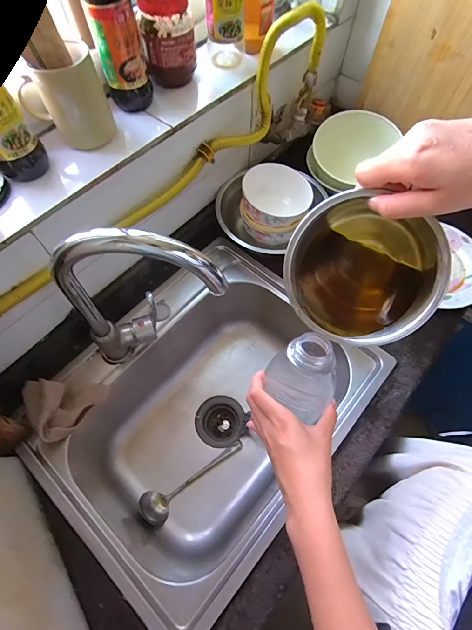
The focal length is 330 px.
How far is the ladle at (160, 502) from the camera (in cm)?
65.4
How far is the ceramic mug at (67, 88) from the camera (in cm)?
43.8
